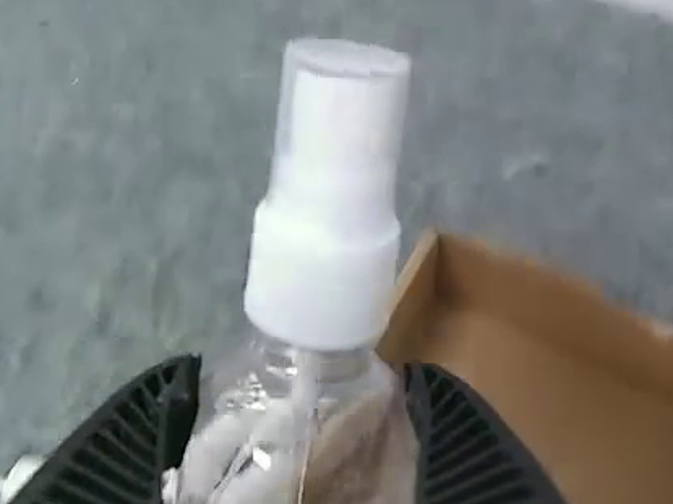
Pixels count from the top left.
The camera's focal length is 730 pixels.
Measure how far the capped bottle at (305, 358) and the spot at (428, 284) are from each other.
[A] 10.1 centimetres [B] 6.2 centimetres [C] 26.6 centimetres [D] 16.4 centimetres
[C]
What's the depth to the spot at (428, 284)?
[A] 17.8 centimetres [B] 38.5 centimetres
[B]
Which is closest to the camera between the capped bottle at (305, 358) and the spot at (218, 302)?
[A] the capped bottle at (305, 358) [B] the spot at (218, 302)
[A]
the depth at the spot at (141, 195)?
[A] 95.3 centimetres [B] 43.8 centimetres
[B]
